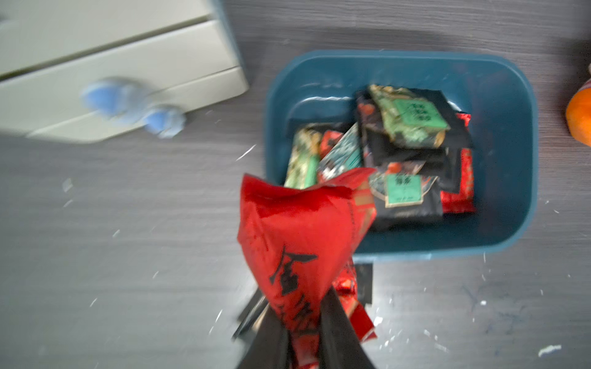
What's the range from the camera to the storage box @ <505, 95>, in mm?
Approx. 190 millimetres

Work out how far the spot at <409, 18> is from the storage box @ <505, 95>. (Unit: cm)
Approx. 12.9 centimetres

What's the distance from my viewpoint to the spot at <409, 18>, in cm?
Approx. 23.1 centimetres

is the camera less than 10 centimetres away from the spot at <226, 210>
No

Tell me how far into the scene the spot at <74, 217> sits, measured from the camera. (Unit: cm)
Approx. 21.9 centimetres

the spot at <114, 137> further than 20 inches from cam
No

